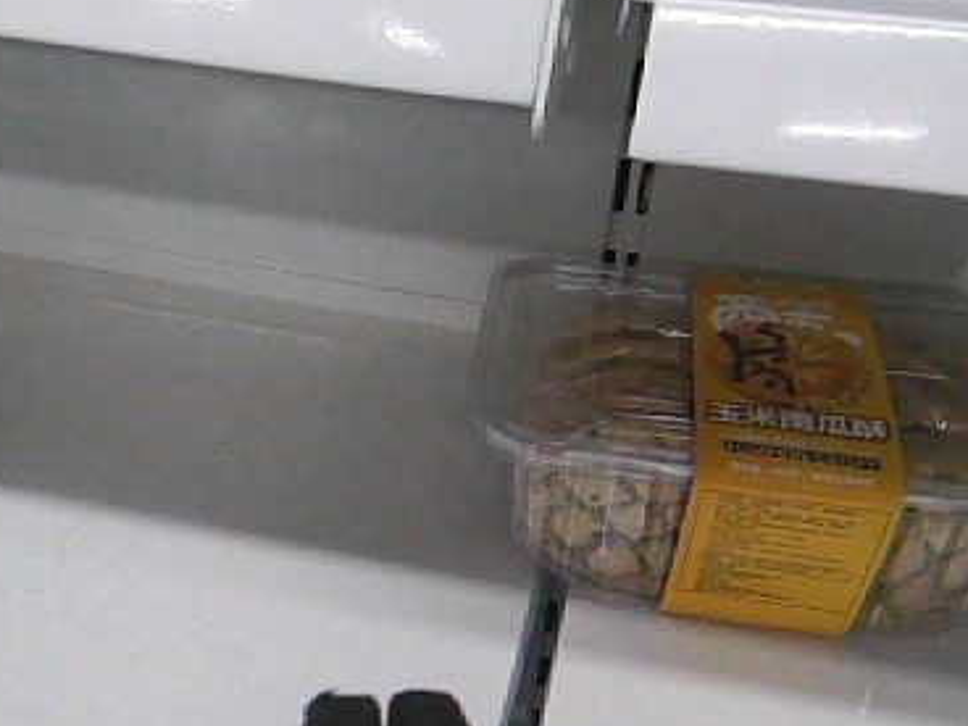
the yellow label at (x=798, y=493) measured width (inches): 2.9
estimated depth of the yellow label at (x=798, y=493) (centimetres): 46.2
